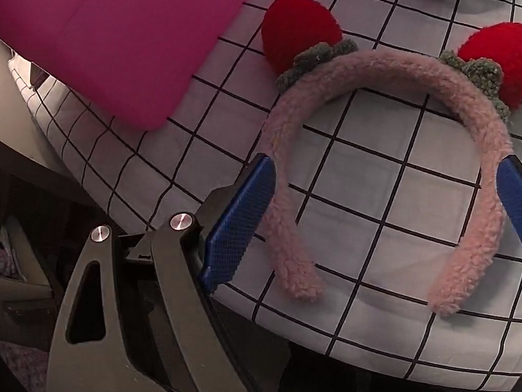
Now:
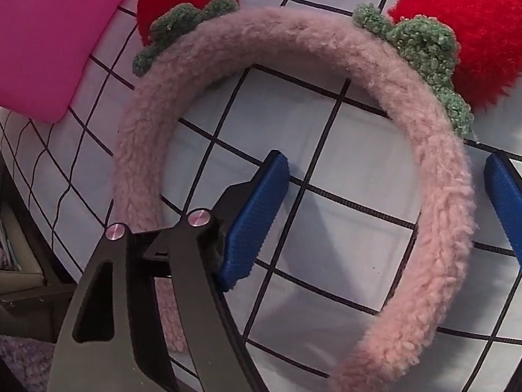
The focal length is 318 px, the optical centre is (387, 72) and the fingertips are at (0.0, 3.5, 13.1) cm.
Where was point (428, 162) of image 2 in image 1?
[488, 137]
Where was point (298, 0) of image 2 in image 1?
[385, 44]
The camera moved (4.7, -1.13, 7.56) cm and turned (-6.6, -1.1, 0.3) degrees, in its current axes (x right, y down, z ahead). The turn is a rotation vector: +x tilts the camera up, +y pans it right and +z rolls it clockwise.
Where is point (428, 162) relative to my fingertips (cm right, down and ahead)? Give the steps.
In image 1: (488, 137)
Lens distortion: too large to triangulate
Estimated depth: about 9.4 cm
Right of the camera: about 1.3 cm
Down from the camera: about 2.8 cm
Offset = (right, down, depth) - fingertips = (1.3, 2.8, 9.4) - (0.0, 3.5, 13.1) = (1.3, -0.7, -3.7) cm
Between the fingers? maybe
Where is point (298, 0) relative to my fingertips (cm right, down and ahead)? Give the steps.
In image 1: (385, 44)
Lens distortion: small
Without the rotation = (385, 44) rotated by (6.6, 1.1, -0.3) degrees = (391, 7)
Parallax in x = 391 - 298 = 93 px
Pixels from centre = 391 - 387 = 4 px
Depth = (focal length * move right - pixels from centre * move ahead) / parallax = (318 * 4.7 - 4 * 7.56) / 93 = (1494.6 - 30.24) / 93 = 1464.36 / 93 = 15.7 cm
Right of the camera: about -4.6 cm
Down from the camera: about -3.7 cm
Offset = (right, down, depth) - fingertips = (-4.6, -3.7, 15.7) - (0.0, 3.5, 13.1) = (-4.6, -7.2, 2.6) cm
Between the fingers? no
